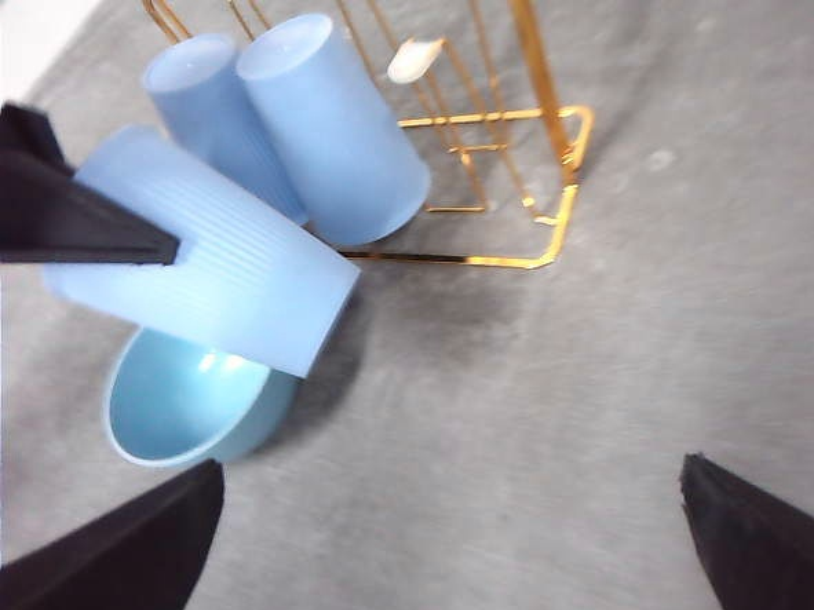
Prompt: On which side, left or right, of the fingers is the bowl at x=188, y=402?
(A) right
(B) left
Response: (B)

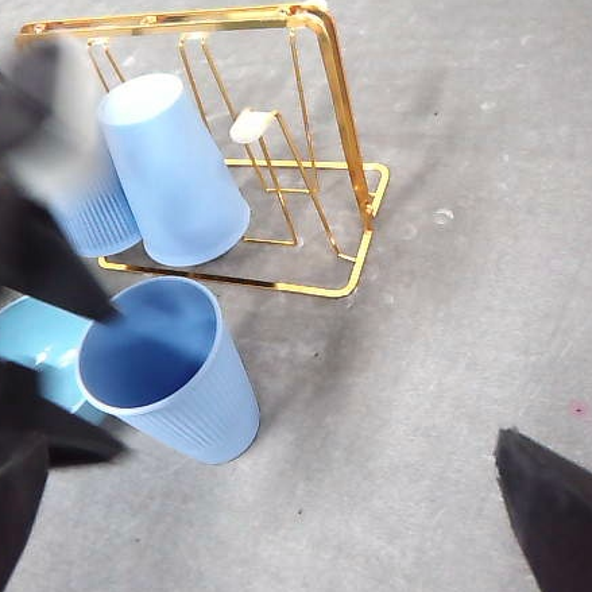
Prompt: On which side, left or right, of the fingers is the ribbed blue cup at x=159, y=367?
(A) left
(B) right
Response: (A)

